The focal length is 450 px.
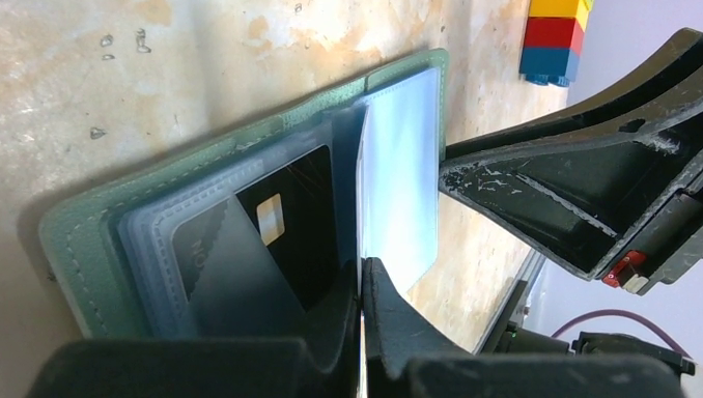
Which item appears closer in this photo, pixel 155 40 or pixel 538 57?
pixel 155 40

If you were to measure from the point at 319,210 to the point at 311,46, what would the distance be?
0.152ft

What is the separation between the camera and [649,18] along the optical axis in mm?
520

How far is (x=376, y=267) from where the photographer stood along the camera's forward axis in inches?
5.11

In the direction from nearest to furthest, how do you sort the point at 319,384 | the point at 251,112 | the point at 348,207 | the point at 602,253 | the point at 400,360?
the point at 319,384 → the point at 400,360 → the point at 251,112 → the point at 348,207 → the point at 602,253

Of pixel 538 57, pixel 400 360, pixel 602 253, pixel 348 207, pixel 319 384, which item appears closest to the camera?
pixel 319 384

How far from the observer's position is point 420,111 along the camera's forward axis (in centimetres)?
18.0

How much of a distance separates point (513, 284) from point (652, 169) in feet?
1.134

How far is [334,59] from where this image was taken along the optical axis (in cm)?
13.6

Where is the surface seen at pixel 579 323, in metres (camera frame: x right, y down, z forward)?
(0.367, 0.201, 0.704)

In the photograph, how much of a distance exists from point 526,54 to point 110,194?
315 millimetres

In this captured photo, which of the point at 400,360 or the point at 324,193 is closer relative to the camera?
the point at 400,360

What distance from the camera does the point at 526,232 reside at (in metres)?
0.196

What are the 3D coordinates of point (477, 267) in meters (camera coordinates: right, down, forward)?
(0.096, 0.053, 0.339)

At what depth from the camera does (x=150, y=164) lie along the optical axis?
9.1cm

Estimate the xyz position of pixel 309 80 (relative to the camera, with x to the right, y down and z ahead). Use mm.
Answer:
(-12, -34, 128)

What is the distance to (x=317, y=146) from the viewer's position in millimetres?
126

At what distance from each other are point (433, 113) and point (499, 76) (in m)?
0.121

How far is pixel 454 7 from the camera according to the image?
0.674 feet

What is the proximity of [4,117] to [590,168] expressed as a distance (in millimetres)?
188

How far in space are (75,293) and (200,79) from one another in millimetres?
49

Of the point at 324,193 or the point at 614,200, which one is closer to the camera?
the point at 324,193

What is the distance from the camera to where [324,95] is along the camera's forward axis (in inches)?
5.23
